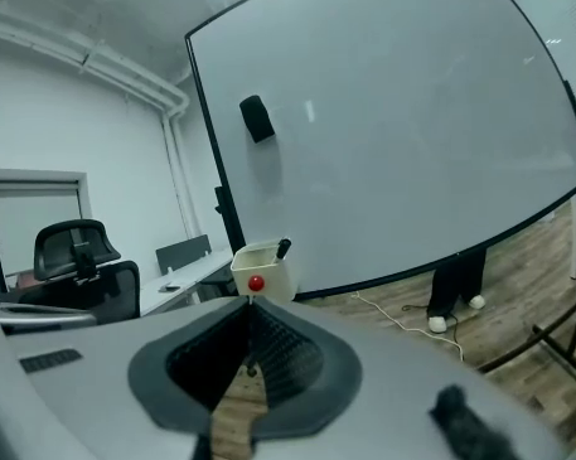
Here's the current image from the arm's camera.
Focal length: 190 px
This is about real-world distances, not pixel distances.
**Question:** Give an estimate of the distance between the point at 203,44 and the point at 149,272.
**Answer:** 181.0 centimetres

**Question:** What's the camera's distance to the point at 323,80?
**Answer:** 36.3 centimetres

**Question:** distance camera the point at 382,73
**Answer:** 33.6 centimetres

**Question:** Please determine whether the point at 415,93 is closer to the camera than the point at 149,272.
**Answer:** yes

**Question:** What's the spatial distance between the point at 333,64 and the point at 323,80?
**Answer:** 4.8 centimetres

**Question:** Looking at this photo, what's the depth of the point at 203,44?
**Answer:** 39.0 centimetres

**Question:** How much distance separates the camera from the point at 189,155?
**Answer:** 220.4 centimetres

